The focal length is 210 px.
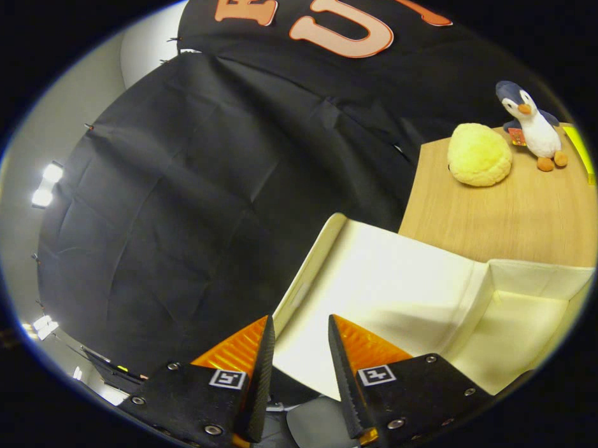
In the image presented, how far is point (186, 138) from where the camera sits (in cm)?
61.6

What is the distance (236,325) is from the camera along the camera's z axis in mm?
675

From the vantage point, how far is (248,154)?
2.282 feet

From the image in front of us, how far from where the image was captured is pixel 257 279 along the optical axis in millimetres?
708

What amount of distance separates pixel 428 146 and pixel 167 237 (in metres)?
0.917

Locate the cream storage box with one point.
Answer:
(519, 326)

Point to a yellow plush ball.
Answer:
(479,154)

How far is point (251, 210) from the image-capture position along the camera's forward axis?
70.3 cm

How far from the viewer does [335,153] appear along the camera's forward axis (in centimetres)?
79.2

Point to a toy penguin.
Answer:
(532, 125)

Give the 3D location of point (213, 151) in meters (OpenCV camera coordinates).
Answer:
(-0.299, -0.296, 0.656)

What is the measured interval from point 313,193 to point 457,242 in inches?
21.68

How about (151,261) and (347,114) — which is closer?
(151,261)

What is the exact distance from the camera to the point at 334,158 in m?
0.801

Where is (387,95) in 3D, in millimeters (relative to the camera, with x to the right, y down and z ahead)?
(328, -553, 581)

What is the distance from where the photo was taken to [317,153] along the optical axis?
0.791m

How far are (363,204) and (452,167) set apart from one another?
52.9cm

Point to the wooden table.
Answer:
[493, 217]

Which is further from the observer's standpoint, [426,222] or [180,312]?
[180,312]

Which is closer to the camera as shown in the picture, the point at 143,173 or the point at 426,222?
the point at 426,222

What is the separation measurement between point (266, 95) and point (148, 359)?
1358mm
